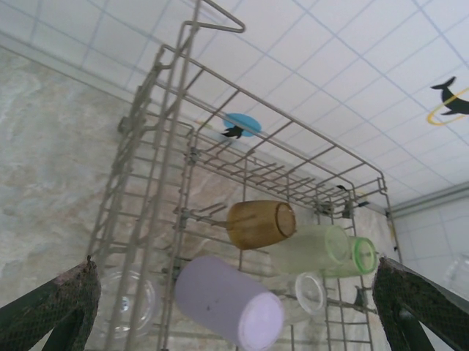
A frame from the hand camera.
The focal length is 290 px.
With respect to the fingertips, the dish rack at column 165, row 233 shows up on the left side of the frame.
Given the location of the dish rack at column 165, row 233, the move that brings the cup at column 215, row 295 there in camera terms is 84 millimetres to the left, 45 millimetres up and 120 millimetres forward.
